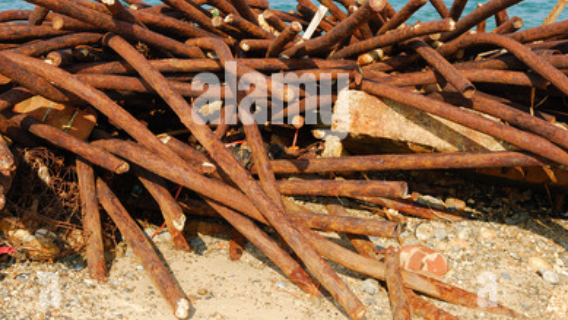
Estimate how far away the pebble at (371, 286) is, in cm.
302.5
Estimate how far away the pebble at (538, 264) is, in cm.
336.0
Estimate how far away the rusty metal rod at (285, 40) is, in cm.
336.5
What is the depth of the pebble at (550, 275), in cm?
324.2
